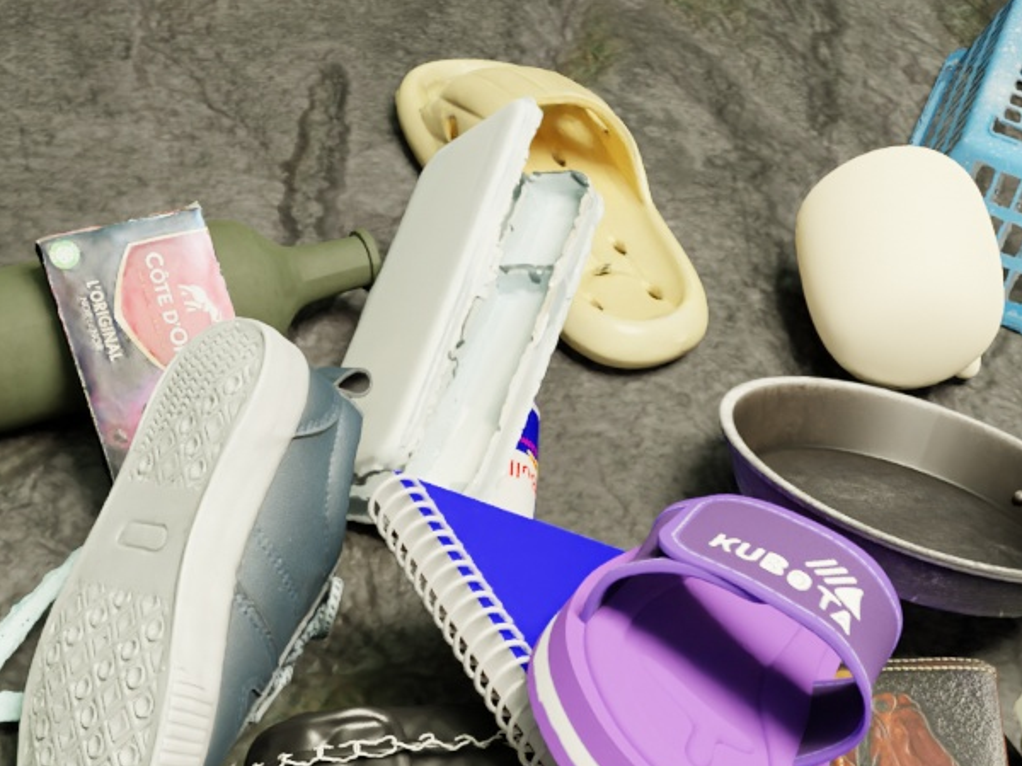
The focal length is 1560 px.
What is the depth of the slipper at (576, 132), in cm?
83.6
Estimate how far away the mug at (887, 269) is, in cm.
79.4
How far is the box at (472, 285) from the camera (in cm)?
72.9
